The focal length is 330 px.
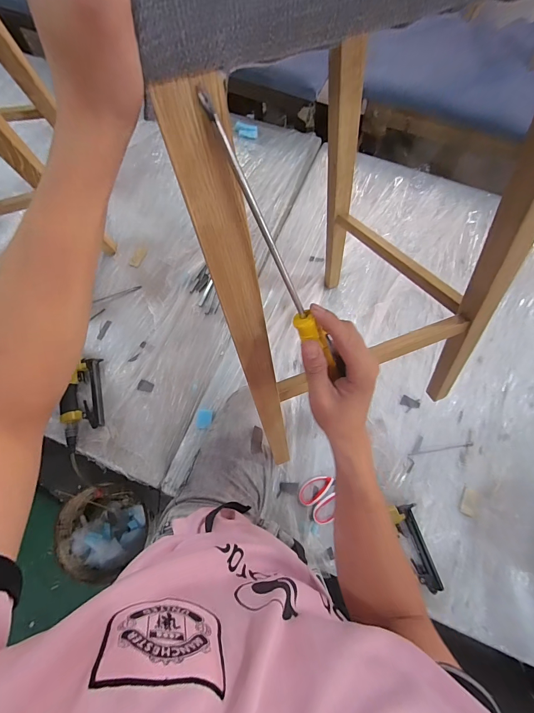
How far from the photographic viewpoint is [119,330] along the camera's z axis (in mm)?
917

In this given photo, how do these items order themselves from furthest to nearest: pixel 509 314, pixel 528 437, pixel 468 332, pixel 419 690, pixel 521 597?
1. pixel 509 314
2. pixel 528 437
3. pixel 521 597
4. pixel 468 332
5. pixel 419 690

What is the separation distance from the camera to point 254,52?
0.183 metres

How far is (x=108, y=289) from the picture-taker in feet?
3.127

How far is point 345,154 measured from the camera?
63.5cm

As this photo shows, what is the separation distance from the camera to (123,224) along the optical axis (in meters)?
1.002

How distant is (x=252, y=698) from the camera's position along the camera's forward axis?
0.565 ft

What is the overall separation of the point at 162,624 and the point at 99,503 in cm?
112.8

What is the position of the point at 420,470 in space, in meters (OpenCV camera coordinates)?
(0.378, 0.282, 0.805)

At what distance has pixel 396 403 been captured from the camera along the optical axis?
86.0 centimetres

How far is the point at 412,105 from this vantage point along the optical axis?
1038 mm

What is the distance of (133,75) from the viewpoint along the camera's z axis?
0.165 meters

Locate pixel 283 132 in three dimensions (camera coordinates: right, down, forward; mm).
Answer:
(58, -766, 1121)

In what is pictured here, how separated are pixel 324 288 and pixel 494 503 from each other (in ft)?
2.260

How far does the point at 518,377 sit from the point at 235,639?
962 mm

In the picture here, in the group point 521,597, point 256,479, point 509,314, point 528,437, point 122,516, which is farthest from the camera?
point 122,516

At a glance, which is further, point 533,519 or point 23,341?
point 533,519

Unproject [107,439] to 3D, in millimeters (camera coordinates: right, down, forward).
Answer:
(-405, 211, 828)

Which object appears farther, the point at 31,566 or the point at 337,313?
the point at 31,566

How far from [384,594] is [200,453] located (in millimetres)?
391

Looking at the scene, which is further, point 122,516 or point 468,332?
point 122,516

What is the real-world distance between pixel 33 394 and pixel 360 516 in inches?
13.00

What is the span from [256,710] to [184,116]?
0.328 meters
